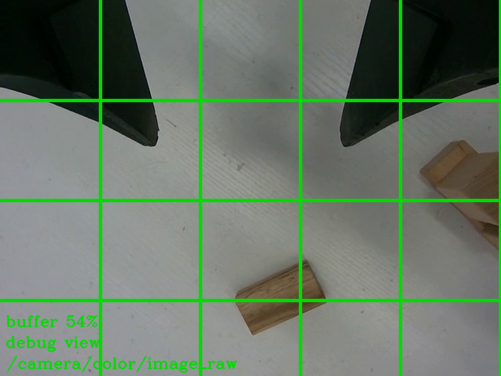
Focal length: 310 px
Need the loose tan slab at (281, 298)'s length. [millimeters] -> 59 millimeters
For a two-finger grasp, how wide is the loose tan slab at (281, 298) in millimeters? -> 32 millimeters
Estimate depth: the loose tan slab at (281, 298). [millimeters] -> 217 millimeters
